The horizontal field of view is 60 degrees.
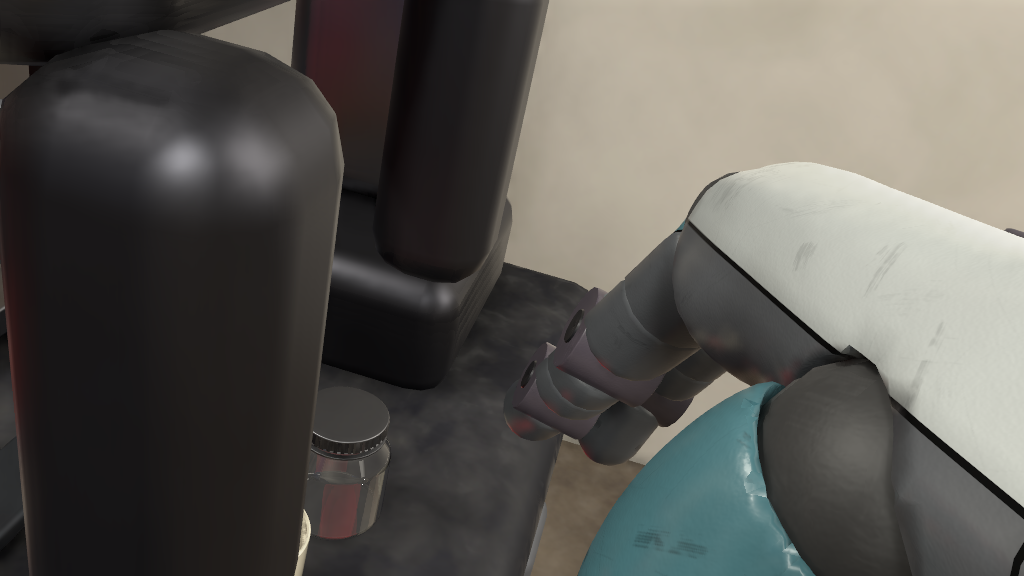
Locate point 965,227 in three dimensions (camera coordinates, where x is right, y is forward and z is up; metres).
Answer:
(0.052, 0.102, 0.007)

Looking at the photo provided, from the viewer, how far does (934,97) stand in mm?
1799

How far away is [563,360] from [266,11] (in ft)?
6.620

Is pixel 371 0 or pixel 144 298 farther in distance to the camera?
pixel 371 0

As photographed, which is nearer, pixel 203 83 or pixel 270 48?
pixel 203 83

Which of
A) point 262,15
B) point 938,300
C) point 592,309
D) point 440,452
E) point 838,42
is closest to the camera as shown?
point 938,300

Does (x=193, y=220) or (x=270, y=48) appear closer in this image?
(x=193, y=220)

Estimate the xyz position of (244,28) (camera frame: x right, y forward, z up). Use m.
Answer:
(-0.619, 2.057, 0.601)

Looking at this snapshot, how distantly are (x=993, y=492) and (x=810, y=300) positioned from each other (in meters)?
0.037

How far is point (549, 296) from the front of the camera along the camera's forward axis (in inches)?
36.83

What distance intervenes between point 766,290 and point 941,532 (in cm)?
4.6

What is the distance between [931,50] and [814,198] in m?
1.874

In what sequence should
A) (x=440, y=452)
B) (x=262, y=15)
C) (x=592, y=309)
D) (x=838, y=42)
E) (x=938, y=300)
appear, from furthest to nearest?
1. (x=262, y=15)
2. (x=838, y=42)
3. (x=440, y=452)
4. (x=592, y=309)
5. (x=938, y=300)

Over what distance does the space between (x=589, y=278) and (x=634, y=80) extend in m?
0.491

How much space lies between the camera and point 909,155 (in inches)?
73.22

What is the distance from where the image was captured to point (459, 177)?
1.737 ft

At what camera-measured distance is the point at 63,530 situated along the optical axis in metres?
0.252

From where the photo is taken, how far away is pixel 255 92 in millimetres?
214

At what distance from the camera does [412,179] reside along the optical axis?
0.535 metres

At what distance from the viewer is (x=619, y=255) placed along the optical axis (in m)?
2.106

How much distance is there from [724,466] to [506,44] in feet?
1.398

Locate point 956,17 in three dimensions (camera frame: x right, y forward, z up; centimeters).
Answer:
(86.3, 172.6, 52.5)

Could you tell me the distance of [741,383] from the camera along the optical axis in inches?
86.12
